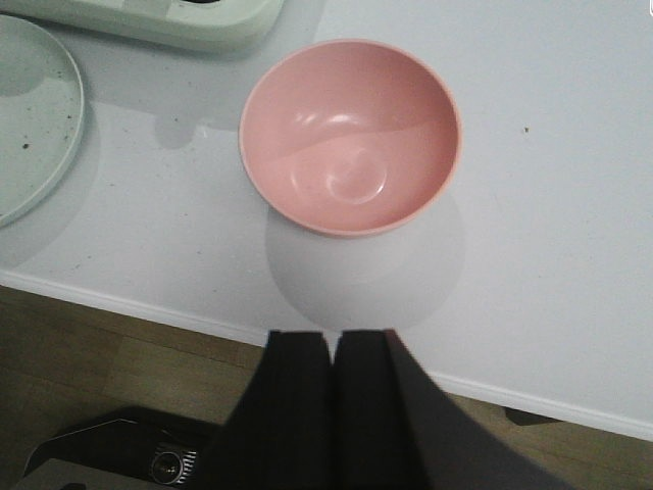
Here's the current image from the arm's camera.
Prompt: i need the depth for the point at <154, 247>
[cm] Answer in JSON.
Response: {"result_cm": 34.4}

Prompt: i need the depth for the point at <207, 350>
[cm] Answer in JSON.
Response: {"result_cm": 109.3}

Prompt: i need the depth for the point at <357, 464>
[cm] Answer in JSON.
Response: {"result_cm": 7.3}

